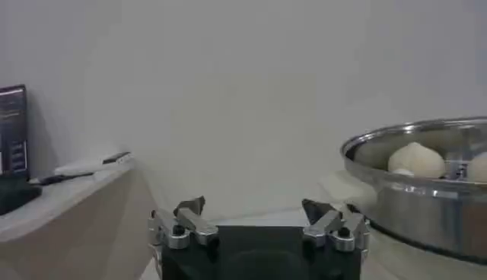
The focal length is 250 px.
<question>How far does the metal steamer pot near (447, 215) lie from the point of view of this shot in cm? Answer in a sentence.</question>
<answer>The depth of the metal steamer pot near (447, 215) is 21.7 cm.</answer>
